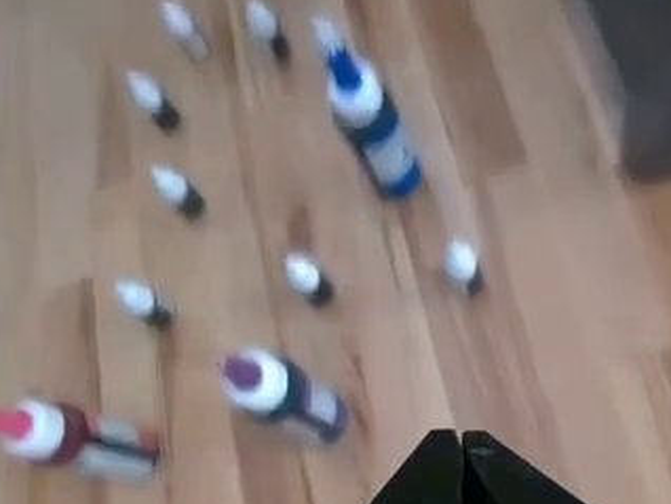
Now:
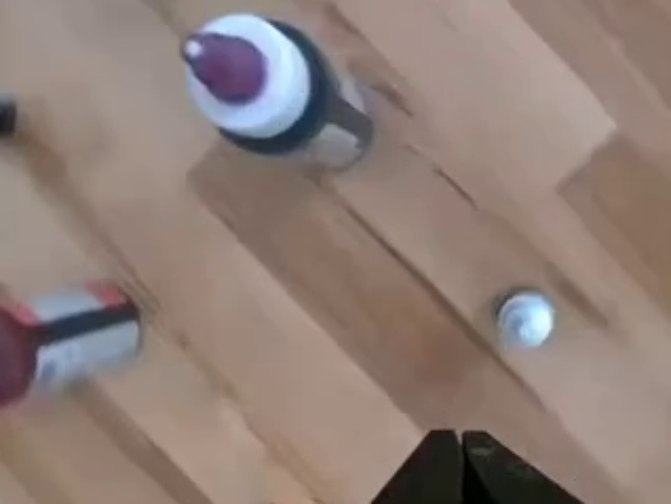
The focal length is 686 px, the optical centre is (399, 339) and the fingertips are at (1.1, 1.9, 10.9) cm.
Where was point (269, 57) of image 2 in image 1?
[265, 376]
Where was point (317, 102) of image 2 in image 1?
[288, 407]
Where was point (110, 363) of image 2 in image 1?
[123, 479]
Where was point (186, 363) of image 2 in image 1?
out of view
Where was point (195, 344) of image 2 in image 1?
[174, 496]
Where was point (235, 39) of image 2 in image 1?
[248, 361]
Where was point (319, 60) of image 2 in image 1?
[300, 386]
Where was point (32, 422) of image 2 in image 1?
[57, 487]
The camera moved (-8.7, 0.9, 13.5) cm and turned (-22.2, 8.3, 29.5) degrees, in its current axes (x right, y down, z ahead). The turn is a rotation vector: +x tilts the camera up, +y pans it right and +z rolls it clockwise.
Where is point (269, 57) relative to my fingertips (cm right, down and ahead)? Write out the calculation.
Match in image 1: (265, 376)
Lens distortion: small
With the camera's turn undone = (265, 376) rotated by (22.2, -8.3, -29.5) degrees = (123, 205)
Parallax in y = 205 − 57 = 148 px
Pixels from centre = 205 − 339 = -134 px
Depth = (focal length × move down − pixels from centre × move ahead) / parallax = (686 × 0.9 − (-134) × 13.5) / 148 = (617.4 − (-1809)) / 148 = 2426.4 / 148 = 16.4 cm
Right of the camera = (x − centre x) × depth / focal length = (269 − 399) × 16.4 / 686 = -3.1 cm
Down from the camera = (y − centre y) × depth / focal length = (57 − 339) × 16.4 / 686 = -6.7 cm
From the fingertips = (right, down, depth) − fingertips = (-3.1, -6.7, 16.4) − (1.1, 1.9, 10.9) = (-4.2, -8.6, 5.5) cm
Would closing now pinch that exact spot? no
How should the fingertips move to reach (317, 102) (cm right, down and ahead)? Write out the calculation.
Match in image 1: (288, 407)
Lens distortion: small
With the camera's turn undone = (288, 407) rotated by (22.2, -8.3, -29.5) degrees = (164, 221)
Parallax in x = 164 − 317 = -153 px
Pixels from centre = 164 − 399 = -235 px
Depth = (focal length × move right − pixels from centre × move ahead) / parallax = (686 × (-8.7) − (-235) × 13.5) / (-153) = (-5968.2 − (-3172.5)) / (-153) = -2795.7 / (-153) = 18.3 cm
Right of the camera = (x − centre x) × depth / focal length = (317 − 399) × 18.3 / 686 = -2.2 cm
Down from the camera = (y − centre y) × depth / focal length = (102 − 339) × 18.3 / 686 = -6.3 cm
From the fingertips = (right, down, depth) − fingertips = (-2.2, -6.3, 18.3) − (1.1, 1.9, 10.9) = (-3.3, -8.2, 7.4) cm
Would closing now pinch that exact spot? no
